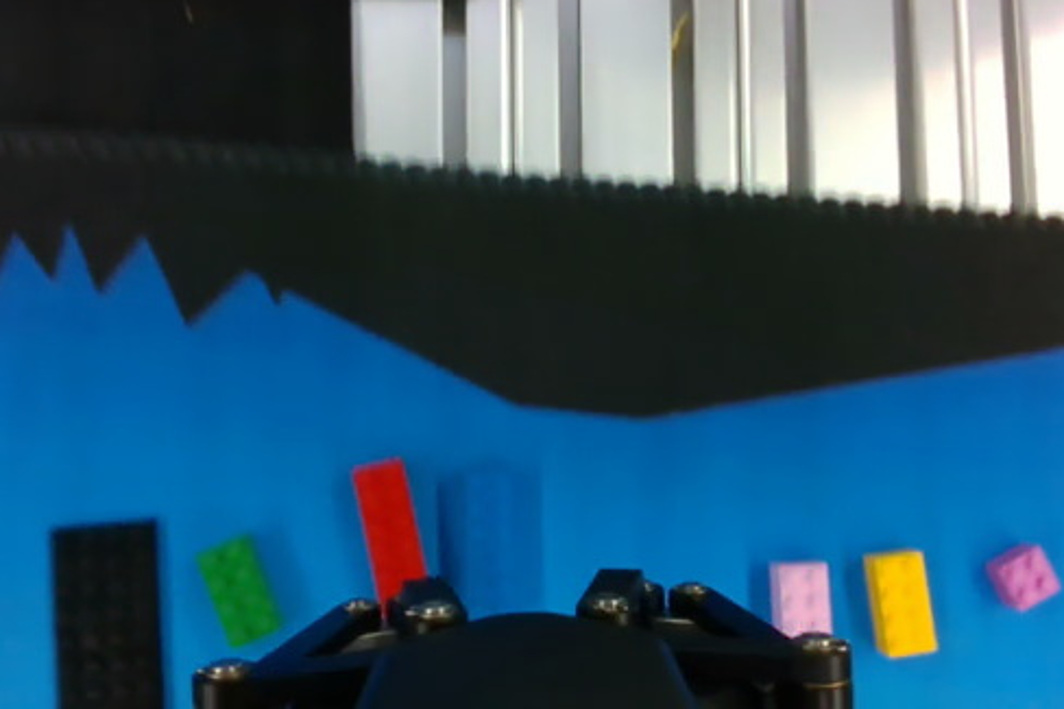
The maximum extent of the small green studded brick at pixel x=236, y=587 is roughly 3 centimetres.
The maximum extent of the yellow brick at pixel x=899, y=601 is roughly 3 centimetres.
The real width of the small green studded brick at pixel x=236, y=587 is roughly 2 centimetres.
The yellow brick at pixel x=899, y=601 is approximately 2 centimetres in width.
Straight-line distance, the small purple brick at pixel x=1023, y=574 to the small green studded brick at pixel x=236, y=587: 26 centimetres.
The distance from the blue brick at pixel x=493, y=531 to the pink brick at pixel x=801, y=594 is 10 centimetres.
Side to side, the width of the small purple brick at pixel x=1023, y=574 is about 2 centimetres.
